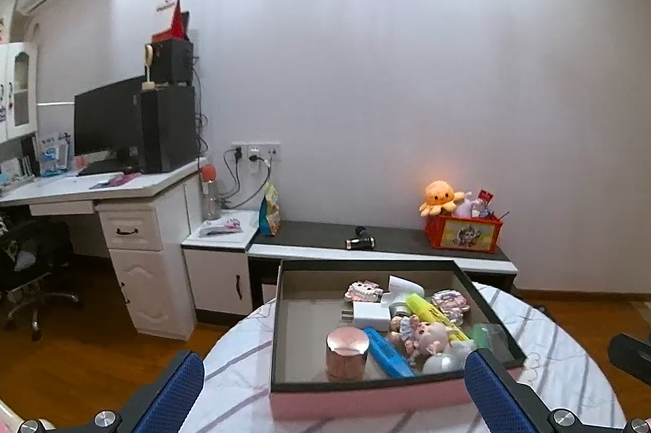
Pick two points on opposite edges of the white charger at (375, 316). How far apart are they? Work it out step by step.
Actual span ≈ 4.8 cm
Endpoints: (353, 316), (390, 317)
Apparent span = √((390 − 353)² + (317 − 316)²) = 37 px
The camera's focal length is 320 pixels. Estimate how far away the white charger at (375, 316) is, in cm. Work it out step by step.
Depth = focal length × actual span / apparent span = 320 × 4.8 / 37 = 41.5 cm
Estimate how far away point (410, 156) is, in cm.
138.9
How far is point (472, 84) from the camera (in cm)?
120.1
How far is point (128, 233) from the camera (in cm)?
104.2
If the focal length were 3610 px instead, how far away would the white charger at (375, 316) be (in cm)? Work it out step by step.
Depth = focal length × actual span / apparent span = 3610 × 4.8 / 37 = 468.3 cm
